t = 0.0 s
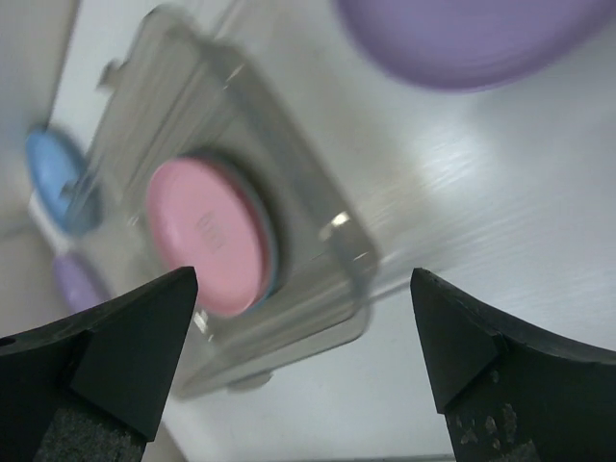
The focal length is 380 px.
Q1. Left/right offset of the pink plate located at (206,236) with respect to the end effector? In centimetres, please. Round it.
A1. 14 centimetres left

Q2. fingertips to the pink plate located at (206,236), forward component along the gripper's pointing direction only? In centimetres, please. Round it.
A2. 22 centimetres

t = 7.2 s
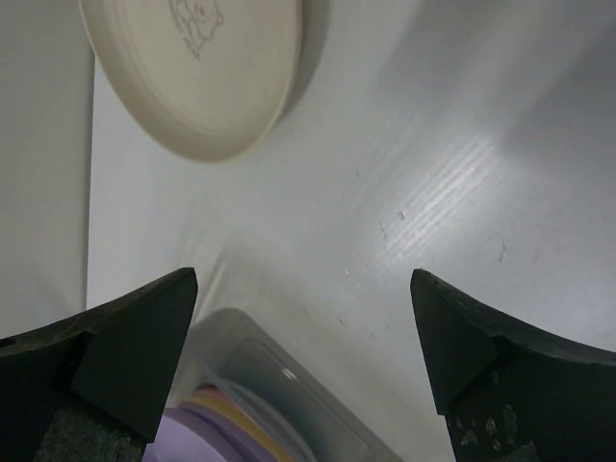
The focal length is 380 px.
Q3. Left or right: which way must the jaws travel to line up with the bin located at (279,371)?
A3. left

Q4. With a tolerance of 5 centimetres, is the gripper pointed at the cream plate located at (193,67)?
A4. no

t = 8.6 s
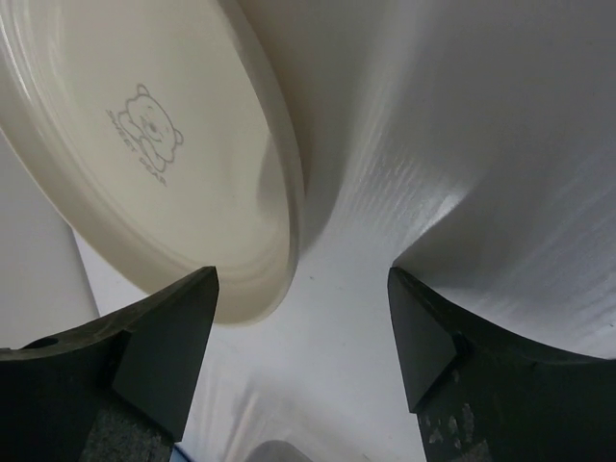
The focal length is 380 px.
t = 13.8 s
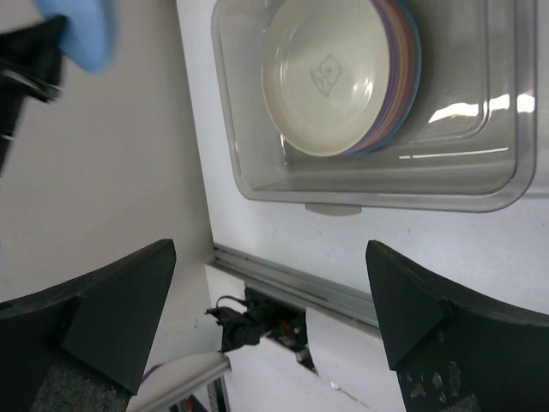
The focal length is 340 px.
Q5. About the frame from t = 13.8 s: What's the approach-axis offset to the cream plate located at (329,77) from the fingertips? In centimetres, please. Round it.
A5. 31 centimetres

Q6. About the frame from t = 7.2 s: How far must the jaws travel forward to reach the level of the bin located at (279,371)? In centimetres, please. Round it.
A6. 6 centimetres

